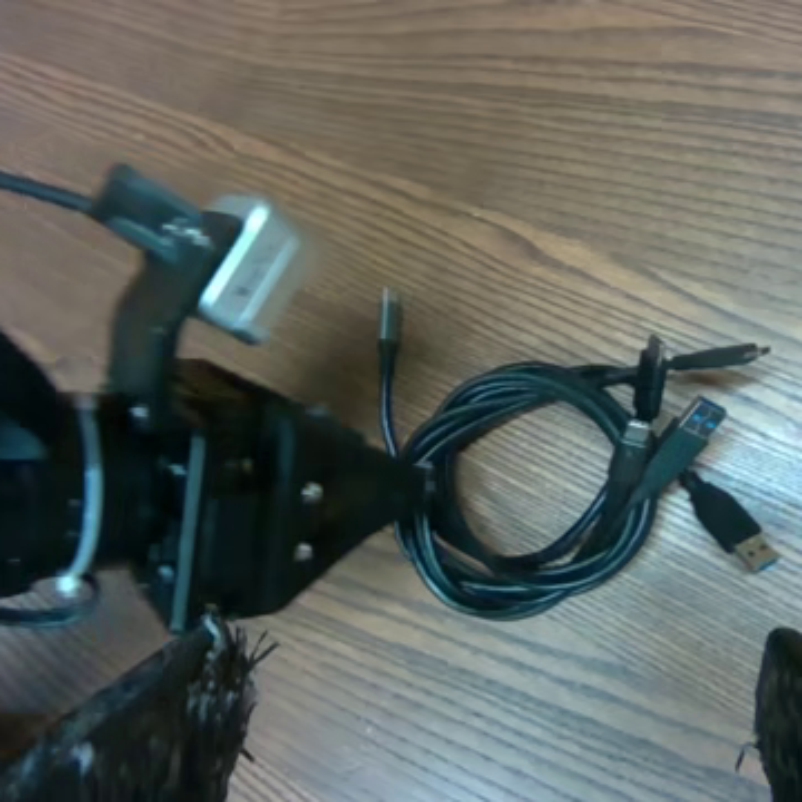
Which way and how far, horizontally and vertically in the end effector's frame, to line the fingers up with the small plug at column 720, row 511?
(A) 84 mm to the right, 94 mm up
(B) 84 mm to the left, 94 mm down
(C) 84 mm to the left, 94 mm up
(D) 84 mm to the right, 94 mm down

D

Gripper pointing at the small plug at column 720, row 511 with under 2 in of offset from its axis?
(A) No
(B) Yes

A

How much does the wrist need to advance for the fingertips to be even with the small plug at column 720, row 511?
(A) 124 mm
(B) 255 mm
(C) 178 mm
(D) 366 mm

C

